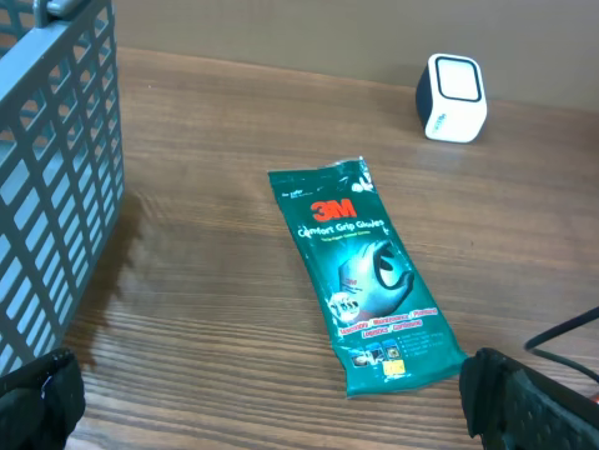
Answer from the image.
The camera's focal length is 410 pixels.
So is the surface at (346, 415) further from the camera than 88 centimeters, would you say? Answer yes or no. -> no
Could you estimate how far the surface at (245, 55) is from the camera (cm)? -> 70.0
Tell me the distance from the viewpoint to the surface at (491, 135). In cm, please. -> 69.2
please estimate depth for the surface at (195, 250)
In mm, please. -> 451
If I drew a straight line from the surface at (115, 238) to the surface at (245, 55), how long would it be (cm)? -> 41.8
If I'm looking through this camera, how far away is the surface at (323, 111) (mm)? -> 655
